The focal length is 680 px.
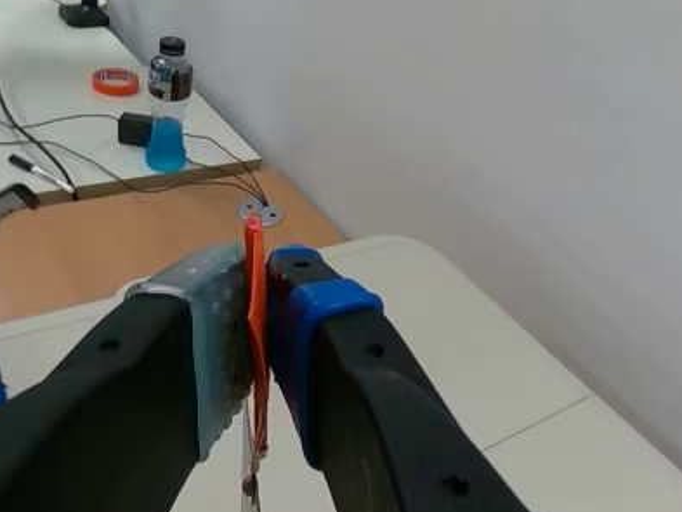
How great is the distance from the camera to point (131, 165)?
1130 mm

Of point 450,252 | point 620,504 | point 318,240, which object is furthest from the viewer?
point 318,240

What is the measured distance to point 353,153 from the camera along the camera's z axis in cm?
103.9

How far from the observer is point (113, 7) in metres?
1.690

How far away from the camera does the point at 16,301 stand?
0.853 metres

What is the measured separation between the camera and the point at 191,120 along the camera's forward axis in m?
1.290

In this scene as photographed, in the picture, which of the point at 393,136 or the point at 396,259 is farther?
the point at 393,136

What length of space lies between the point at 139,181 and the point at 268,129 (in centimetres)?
25.4

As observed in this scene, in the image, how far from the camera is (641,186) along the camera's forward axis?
0.677 meters

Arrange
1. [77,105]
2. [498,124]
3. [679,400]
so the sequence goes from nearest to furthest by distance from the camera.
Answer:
[679,400] < [498,124] < [77,105]

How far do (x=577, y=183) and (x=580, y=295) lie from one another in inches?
5.01

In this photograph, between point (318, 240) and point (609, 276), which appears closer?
point (609, 276)

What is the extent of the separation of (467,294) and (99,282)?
1.647ft

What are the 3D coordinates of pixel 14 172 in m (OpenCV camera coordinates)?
(-0.512, -0.131, 1.051)

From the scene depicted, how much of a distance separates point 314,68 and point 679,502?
0.784 m

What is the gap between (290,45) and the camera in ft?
3.633

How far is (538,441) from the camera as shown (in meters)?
0.567

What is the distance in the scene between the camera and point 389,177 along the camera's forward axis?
0.986 meters

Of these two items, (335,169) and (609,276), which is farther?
(335,169)

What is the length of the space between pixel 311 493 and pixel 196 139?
87.4 centimetres

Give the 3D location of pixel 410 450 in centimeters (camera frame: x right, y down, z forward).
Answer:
(0.7, 2.0, 6.9)

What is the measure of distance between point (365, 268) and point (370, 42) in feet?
1.312

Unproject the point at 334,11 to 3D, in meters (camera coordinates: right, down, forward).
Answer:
(-0.011, -0.361, 0.999)
